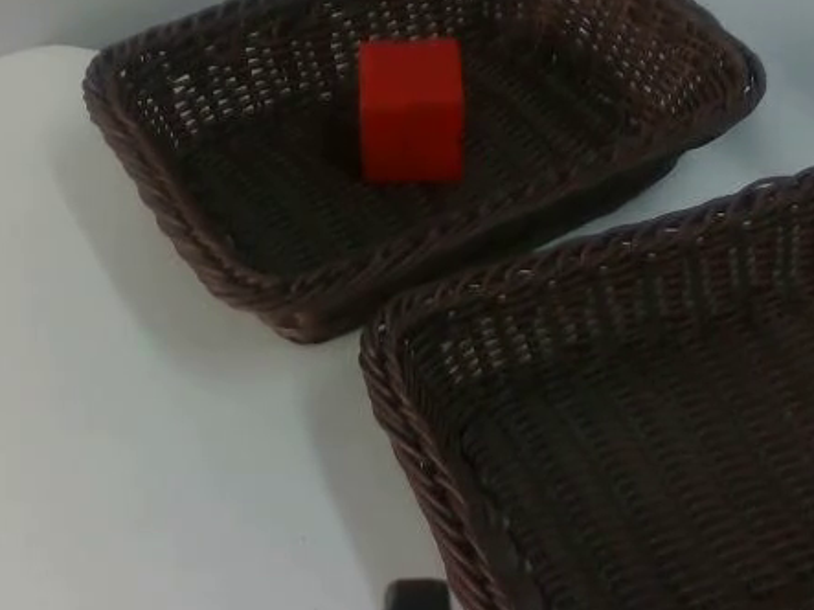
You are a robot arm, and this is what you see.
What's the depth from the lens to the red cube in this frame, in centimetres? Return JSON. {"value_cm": 52.5}
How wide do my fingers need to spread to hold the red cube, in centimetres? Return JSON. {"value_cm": 4.9}
